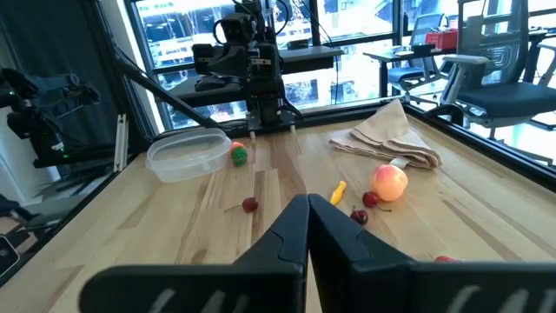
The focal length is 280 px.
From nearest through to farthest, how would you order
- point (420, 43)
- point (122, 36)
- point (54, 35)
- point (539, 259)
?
point (539, 259), point (54, 35), point (420, 43), point (122, 36)

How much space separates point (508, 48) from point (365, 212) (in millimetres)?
2407

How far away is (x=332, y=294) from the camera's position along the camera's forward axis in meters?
0.072

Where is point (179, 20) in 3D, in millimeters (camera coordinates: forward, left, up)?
(3063, 1121, 1496)

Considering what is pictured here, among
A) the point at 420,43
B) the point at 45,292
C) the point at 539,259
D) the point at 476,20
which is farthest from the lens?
the point at 420,43

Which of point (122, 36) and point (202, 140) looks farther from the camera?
point (122, 36)

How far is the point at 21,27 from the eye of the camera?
2.074 meters

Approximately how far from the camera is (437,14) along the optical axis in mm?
2774

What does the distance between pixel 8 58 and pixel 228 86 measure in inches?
80.11

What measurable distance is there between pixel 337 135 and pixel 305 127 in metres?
0.112

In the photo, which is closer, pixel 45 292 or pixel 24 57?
pixel 45 292

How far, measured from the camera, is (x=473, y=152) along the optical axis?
49.4cm

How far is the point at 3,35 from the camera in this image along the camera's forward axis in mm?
2026

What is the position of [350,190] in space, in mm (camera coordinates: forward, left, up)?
(435, -105, -51)

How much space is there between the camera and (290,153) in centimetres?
60.2

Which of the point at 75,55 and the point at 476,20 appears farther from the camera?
the point at 75,55

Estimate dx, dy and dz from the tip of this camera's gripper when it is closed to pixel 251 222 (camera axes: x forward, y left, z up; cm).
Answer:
(28.7, 5.3, -7.2)

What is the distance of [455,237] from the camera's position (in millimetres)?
316

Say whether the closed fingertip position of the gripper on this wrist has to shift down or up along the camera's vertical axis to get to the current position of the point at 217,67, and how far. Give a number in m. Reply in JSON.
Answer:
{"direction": "up", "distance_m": 0.187}

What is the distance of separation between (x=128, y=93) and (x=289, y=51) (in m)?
1.012

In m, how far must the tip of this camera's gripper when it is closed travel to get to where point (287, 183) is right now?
0.375

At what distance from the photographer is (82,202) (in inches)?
20.18

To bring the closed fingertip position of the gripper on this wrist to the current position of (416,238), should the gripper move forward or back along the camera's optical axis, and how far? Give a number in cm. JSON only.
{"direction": "forward", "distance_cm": 21.5}

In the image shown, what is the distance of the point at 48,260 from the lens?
374mm

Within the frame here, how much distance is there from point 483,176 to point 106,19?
809mm

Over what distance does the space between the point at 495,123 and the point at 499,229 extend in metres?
1.951

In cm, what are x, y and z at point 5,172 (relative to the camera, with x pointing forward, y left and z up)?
(232.2, 229.3, -12.4)
